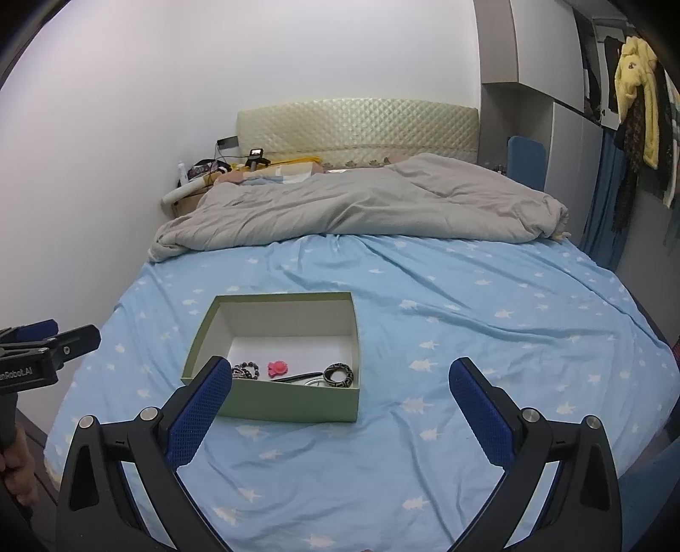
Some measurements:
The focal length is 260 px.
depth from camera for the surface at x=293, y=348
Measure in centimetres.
approximately 45.7 cm
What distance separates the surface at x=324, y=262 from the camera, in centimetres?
approximately 67.8 cm
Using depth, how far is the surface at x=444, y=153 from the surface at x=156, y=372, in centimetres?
approximately 195.1 cm
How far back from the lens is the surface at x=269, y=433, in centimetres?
approximately 32.2 cm
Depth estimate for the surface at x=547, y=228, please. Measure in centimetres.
approximately 70.1 cm
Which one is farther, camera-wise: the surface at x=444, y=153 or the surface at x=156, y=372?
the surface at x=444, y=153
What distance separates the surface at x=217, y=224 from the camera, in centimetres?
approximately 80.0 cm
